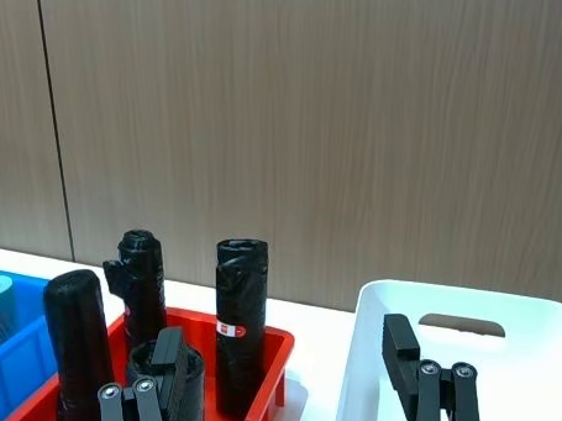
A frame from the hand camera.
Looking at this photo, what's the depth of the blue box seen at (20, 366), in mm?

It's roughly 458 millimetres from the lens.

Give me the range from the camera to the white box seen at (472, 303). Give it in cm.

Roughly 47.0 centimetres from the viewpoint.

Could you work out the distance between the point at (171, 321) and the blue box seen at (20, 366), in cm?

14.3 centimetres

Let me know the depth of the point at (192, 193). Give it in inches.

The point at (192, 193) sits about 25.4 inches away.

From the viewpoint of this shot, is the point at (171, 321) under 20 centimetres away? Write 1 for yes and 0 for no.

0

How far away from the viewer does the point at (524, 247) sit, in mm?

545 millimetres.

